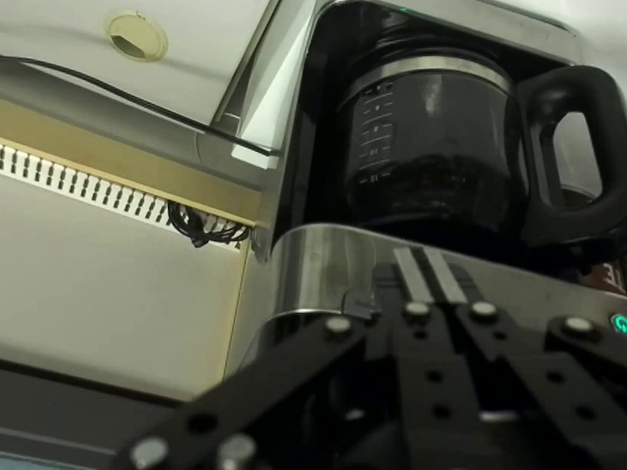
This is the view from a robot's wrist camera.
Prompt: Between the spot at x=376, y=453 and the spot at x=204, y=290, which is further from where the shot was taken?
Response: The spot at x=204, y=290

Prompt: In this image, which is closer: the spot at x=161, y=146 or the spot at x=342, y=200?
Response: The spot at x=342, y=200

Prompt: Please tell me the depth of the spot at x=481, y=342 as seen from the camera. Report lengths in cm.
Response: 11.8 cm

Prompt: What's the 3D distance the spot at x=417, y=150 to the spot at x=481, y=342 in cm?
Response: 22.1 cm

Prompt: How much distance separates the camera from the spot at x=474, y=185 in cm?
Response: 31.6 cm

Prompt: how about the spot at x=417, y=150, is it farther than 50 cm from the camera
Response: No

Prompt: Give me the direct distance from the spot at x=342, y=200 to the spot at x=204, y=290. Report lengths in cm.
Response: 36.3 cm

